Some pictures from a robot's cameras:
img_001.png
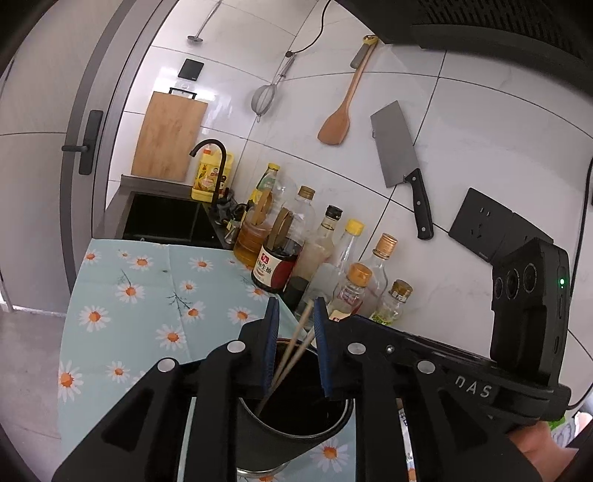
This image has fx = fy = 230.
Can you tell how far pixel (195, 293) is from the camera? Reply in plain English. Approximately 433 mm.
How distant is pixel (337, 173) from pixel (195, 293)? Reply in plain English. That's roughly 419 mm.
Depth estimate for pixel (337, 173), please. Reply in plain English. Pixel (337, 173) sits about 521 mm away.
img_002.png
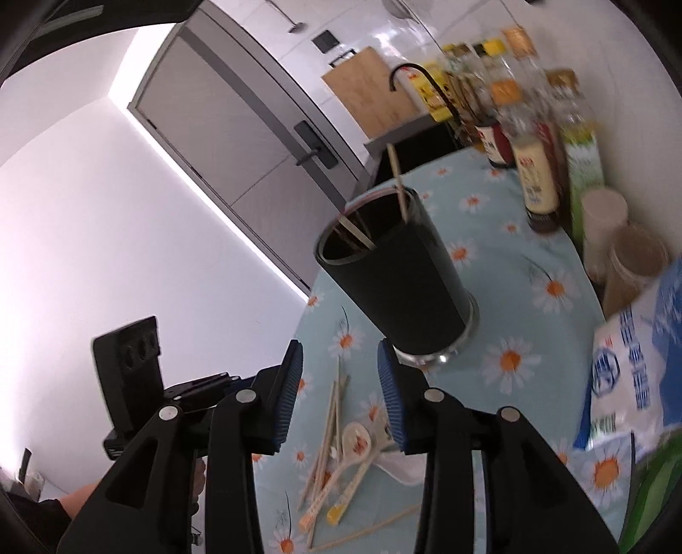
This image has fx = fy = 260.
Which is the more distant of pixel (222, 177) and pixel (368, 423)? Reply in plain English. Pixel (222, 177) lies farther out.
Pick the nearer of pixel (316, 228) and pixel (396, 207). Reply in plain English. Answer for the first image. pixel (396, 207)
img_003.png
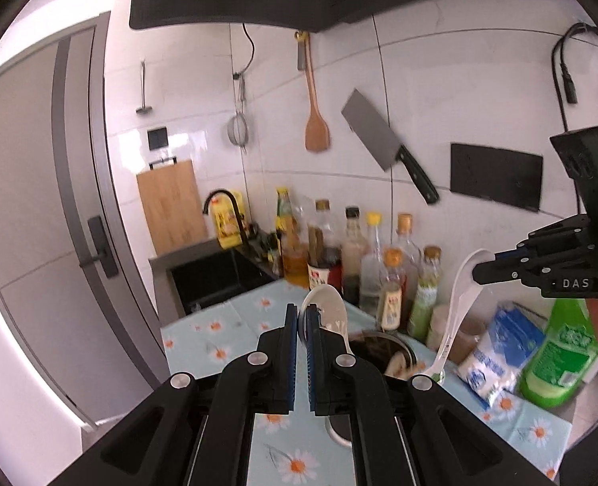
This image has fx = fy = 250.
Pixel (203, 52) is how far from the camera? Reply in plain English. Its depth is about 810 mm.
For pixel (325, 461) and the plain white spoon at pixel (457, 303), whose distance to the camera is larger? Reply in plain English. The farther one is pixel (325, 461).
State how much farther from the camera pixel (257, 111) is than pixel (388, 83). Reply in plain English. Pixel (257, 111) is 451 mm farther back.
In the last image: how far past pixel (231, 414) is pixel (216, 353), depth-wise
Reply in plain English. Pixel (216, 353) sits 441 mm further back.
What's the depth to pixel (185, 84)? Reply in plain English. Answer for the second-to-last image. The depth is 924 mm.
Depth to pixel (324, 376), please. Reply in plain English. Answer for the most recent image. Pixel (324, 376) sits about 73 mm away.
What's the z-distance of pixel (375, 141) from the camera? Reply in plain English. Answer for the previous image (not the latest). Close to 1028 mm.
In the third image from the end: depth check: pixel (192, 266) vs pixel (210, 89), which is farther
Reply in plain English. Probably pixel (210, 89).
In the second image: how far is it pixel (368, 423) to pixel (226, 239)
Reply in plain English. ~1604 mm
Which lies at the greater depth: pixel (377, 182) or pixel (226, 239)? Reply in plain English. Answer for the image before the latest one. I think pixel (226, 239).
